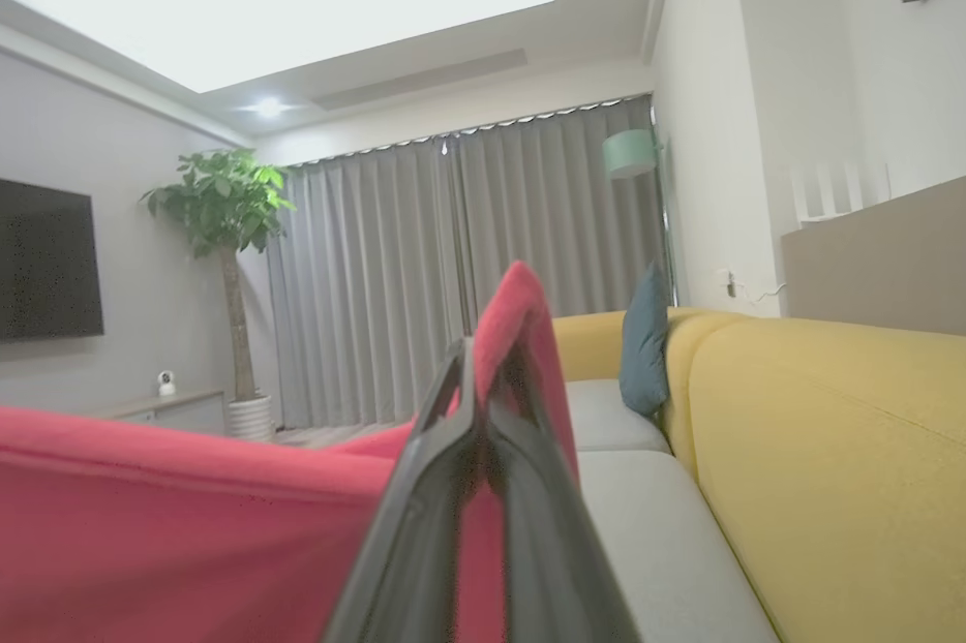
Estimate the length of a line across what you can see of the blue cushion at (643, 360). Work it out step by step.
Physical span ~ 45.8 cm
Edge pixels: (643, 276), (643, 416)
Span in pixels = 416 - 276 = 140 px
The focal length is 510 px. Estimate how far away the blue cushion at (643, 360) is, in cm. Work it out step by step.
Distance = focal length * physical span / span in pixels = 510 * 45.8 / 140 = 166.8 cm
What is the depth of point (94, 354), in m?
2.54
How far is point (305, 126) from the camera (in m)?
3.93
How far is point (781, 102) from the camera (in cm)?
146.0
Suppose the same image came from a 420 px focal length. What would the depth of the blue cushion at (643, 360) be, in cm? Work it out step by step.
Distance = focal length * physical span / span in pixels = 420 * 45.8 / 140 = 137.4 cm
